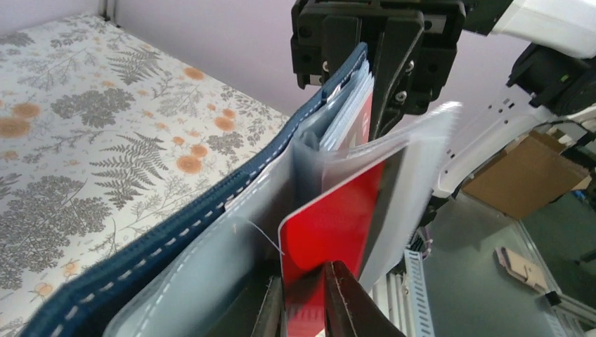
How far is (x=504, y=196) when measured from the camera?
0.892 m

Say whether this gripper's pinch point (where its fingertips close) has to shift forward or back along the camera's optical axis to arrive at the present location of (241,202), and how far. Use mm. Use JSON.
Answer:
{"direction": "back", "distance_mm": 23}

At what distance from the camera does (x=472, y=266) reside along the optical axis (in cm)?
67.7

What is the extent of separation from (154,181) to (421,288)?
49.8cm

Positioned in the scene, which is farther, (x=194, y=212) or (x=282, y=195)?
(x=282, y=195)

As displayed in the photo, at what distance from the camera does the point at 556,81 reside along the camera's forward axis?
1.243ft

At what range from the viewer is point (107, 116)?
0.504 metres

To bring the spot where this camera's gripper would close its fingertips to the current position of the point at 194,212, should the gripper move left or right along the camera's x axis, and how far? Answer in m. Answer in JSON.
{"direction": "left", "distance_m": 0.024}

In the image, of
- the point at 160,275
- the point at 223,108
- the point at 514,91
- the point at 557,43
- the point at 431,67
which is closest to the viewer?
the point at 160,275

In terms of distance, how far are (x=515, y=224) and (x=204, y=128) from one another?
0.944 m

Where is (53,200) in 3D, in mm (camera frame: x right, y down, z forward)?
(-306, 41, 375)

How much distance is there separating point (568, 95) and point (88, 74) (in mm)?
743

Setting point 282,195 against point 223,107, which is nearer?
point 282,195

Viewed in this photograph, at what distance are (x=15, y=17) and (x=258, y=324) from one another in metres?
0.746

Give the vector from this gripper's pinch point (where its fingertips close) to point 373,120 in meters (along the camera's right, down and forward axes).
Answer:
(0.034, -0.057, 0.053)

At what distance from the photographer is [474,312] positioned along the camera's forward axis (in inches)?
22.72

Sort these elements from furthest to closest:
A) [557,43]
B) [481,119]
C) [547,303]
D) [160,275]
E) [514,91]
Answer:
[547,303], [481,119], [514,91], [557,43], [160,275]

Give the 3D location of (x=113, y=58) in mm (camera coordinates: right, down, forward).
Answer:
(-377, -221, 611)

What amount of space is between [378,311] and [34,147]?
1.694 ft

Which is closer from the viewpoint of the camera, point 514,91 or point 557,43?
point 557,43

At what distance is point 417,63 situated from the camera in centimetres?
19.0

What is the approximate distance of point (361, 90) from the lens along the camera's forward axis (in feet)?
0.376

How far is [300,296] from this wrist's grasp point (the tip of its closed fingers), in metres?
0.006

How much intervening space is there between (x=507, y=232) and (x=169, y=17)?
1.074 meters

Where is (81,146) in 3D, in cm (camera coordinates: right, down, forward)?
(-32.0, -3.1, 44.4)

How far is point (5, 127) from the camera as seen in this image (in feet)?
1.349

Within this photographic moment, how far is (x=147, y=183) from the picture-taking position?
453 millimetres
